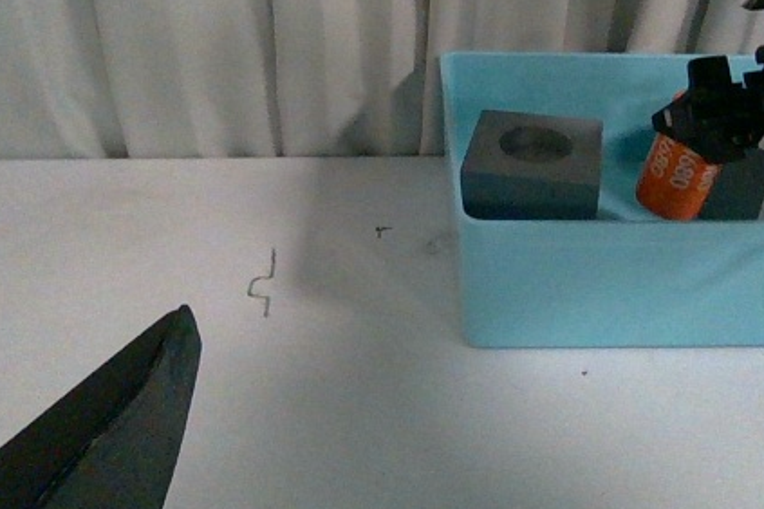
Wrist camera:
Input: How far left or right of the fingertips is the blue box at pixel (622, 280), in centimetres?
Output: Measured left/right from the fingertips, the blue box at pixel (622, 280) sits 11 centimetres to the right.
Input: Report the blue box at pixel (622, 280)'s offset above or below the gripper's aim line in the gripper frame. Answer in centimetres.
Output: The up/down offset of the blue box at pixel (622, 280) from the tool axis, in the gripper's own frame, is 19 centimetres down.
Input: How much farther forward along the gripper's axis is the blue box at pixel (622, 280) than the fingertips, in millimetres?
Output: Ignoring sideways offset, the blue box at pixel (622, 280) is ahead of the fingertips along the gripper's axis by 243 millimetres.
